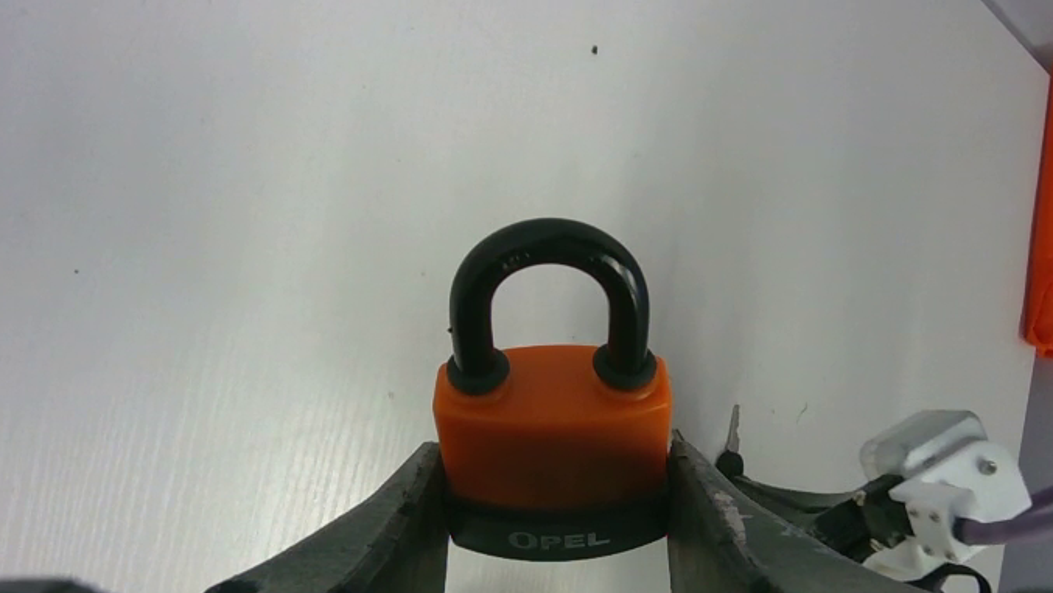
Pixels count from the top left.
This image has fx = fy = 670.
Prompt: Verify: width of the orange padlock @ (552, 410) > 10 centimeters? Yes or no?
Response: no

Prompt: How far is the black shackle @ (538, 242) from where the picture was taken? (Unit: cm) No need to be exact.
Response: I'd estimate 10 centimeters.

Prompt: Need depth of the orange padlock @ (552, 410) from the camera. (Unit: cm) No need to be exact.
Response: 12 centimeters.

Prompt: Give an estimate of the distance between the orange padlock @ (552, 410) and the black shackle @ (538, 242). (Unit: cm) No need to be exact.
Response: Around 3 centimeters.

